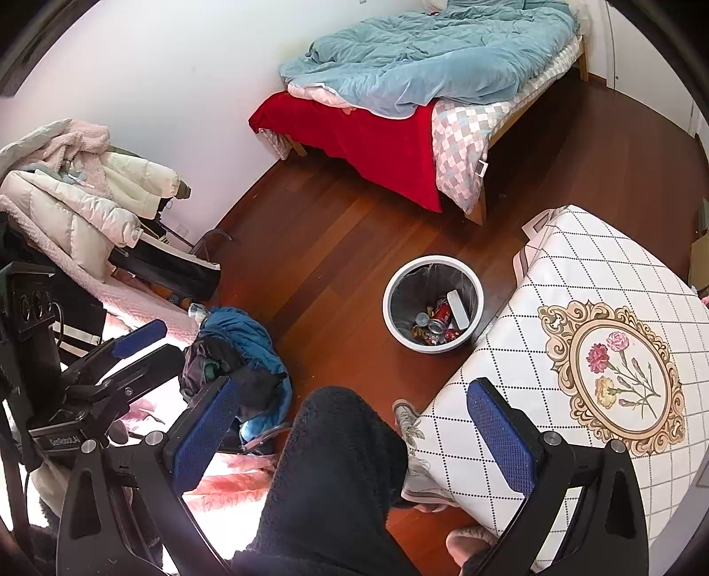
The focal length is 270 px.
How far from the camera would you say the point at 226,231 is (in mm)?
1687

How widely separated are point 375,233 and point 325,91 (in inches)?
25.05

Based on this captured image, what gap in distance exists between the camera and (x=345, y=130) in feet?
3.087

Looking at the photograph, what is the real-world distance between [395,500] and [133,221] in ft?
2.955

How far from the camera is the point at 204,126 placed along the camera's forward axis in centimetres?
124.9

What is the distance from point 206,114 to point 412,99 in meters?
1.351

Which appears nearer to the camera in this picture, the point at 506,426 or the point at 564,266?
the point at 506,426

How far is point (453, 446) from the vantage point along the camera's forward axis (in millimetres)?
336

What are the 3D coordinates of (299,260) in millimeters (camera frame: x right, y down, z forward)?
(-249, -191, 1256)

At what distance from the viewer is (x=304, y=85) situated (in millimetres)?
918

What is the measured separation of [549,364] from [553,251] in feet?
0.649

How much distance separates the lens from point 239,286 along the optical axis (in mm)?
1378

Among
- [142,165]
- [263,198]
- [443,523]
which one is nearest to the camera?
[443,523]

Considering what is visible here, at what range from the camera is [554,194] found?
0.840 m

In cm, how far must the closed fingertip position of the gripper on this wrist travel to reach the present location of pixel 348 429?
32.5

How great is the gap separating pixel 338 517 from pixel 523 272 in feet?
1.963

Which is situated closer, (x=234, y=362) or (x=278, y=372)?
(x=234, y=362)

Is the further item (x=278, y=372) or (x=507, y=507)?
(x=278, y=372)

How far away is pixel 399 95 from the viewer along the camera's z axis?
598 millimetres

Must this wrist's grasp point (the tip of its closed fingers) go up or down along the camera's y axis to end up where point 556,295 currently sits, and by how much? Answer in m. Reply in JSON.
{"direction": "up", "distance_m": 0.046}

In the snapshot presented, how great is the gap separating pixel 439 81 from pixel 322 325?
3.026ft

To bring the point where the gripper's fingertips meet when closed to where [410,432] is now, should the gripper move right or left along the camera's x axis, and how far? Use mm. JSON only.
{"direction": "right", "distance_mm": 86}

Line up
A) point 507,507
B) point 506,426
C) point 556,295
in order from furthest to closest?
1. point 556,295
2. point 507,507
3. point 506,426

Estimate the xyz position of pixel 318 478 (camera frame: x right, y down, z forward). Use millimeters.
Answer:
(-50, 260, 339)

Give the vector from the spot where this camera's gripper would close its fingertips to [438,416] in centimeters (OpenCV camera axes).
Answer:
(12.5, 13.3, 23.7)

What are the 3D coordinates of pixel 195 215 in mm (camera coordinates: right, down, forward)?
(-1066, -580, 1573)

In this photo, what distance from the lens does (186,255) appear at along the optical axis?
906 mm
